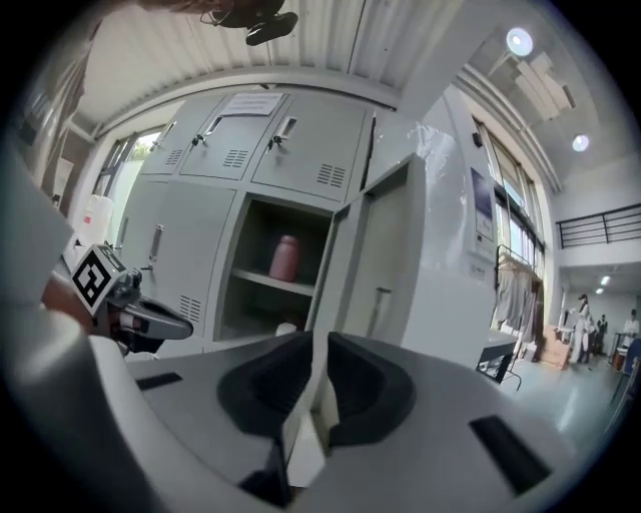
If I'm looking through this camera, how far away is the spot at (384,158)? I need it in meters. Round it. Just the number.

0.39

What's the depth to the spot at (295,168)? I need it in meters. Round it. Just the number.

0.37

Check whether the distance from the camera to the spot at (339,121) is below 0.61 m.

Yes.

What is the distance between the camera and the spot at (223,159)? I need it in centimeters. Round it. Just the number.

36

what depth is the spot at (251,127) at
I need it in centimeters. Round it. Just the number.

37

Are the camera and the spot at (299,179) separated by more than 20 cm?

Yes.

